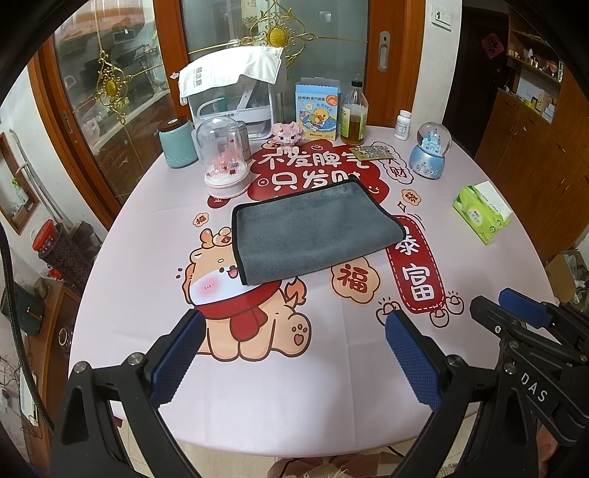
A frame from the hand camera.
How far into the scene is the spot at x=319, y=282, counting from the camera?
Approximately 353 mm.
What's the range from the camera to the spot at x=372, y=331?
The spot at x=372, y=331 sits about 301 mm away.
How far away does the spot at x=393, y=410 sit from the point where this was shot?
The spot at x=393, y=410 sits about 227 mm away.
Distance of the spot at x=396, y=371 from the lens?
Close to 262 mm.
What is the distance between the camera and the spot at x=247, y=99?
Depth: 529 mm.
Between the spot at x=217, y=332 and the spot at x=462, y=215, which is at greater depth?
The more distant is the spot at x=462, y=215.
